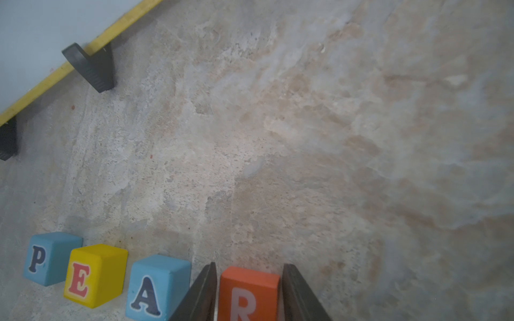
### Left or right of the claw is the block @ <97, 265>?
Pretty sure it's left.

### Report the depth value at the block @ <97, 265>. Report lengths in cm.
Approximately 11.7 cm.

